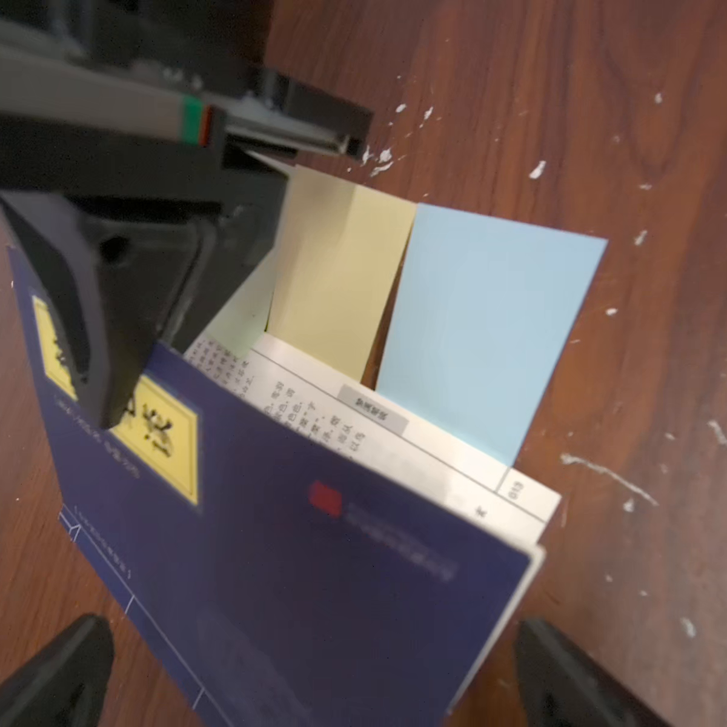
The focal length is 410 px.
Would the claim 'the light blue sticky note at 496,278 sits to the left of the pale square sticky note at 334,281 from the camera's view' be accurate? no
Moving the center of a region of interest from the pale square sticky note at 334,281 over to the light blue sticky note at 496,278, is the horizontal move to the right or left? right
